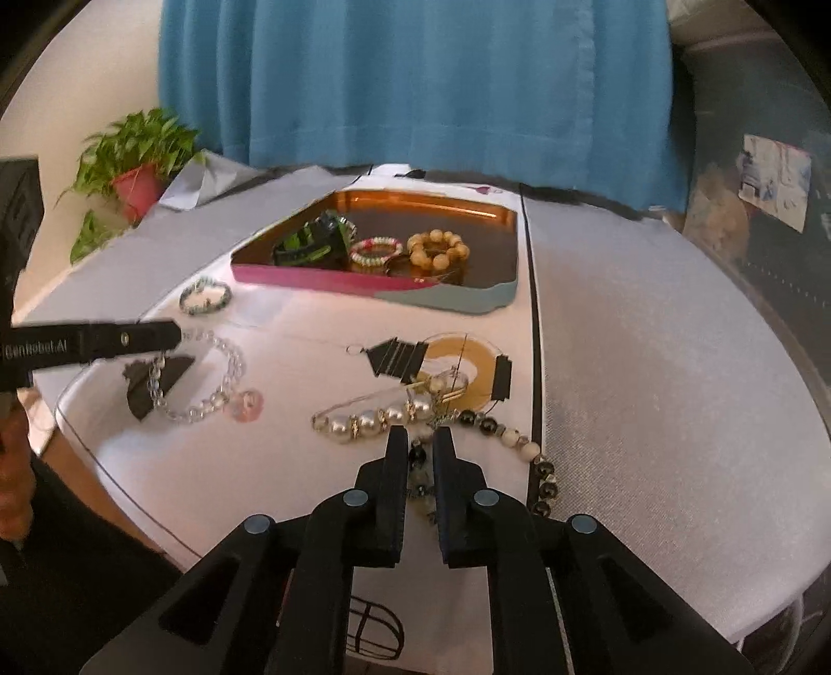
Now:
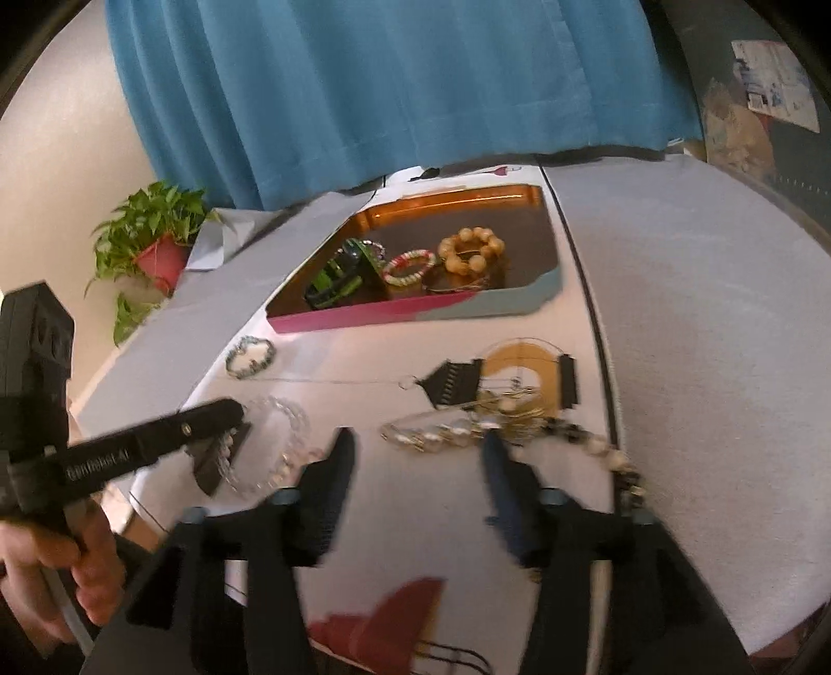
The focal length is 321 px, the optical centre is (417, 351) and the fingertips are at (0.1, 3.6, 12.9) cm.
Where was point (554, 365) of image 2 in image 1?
[493, 363]
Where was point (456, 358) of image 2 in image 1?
[404, 337]
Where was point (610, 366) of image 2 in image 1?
[543, 375]
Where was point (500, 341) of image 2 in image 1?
[447, 332]
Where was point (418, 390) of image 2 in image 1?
[363, 357]
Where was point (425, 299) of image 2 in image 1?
[385, 280]
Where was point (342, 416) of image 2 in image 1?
[281, 365]
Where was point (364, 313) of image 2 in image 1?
[325, 280]
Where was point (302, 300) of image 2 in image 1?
[269, 255]
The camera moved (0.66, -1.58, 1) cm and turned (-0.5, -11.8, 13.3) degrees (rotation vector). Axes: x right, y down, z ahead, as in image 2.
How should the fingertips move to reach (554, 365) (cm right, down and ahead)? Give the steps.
In image 1: (493, 363)
Lens distortion: small
Corrected for the turn = (493, 363) rotated by (0.5, 11.8, -13.3) degrees = (567, 334)
Shift in y = 334 - 365 = -31 px
Pixels from centre = 334 - 351 = -17 px
Depth = (focal length * move down - pixels from centre * move ahead) / shift = (321 * (-1.58) - (-17) * 1) / (-31) = (-507.18 - (-17)) / (-31) = -490.18 / (-31) = 15.8 cm
Right of the camera: about 7.2 cm
Down from the camera: about 0.8 cm
Offset = (right, down, depth) - fingertips = (7.2, 0.8, 15.8) - (0.1, 3.6, 12.9) = (7.1, -2.8, 2.9) cm
If I closed now, would that point be between the fingertips? no
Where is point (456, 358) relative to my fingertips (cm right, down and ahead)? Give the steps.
In image 1: (404, 337)
Lens distortion: small
Corrected for the turn = (404, 337) rotated by (0.5, 11.8, -13.3) degrees = (467, 330)
Shift in y = 330 - 358 = -28 px
Pixels from centre = 330 - 351 = -21 px
Depth = (focal length * move down - pixels from centre * move ahead) / shift = (321 * (-1.58) - (-21) * 1) / (-28) = (-507.18 - (-21)) / (-28) = -486.18 / (-28) = 17.4 cm
Right of the camera = (x - centre x) * depth / focal length = (456 - 417) * 17.4 / 321 = 2.1 cm
Down from the camera = (y - centre y) * depth / focal length = (358 - 351) * 17.4 / 321 = 0.4 cm
Offset = (right, down, depth) - fingertips = (2.1, 0.4, 17.4) - (0.1, 3.6, 12.9) = (2.0, -3.2, 4.5) cm
If I closed now, would that point be between the fingertips? no
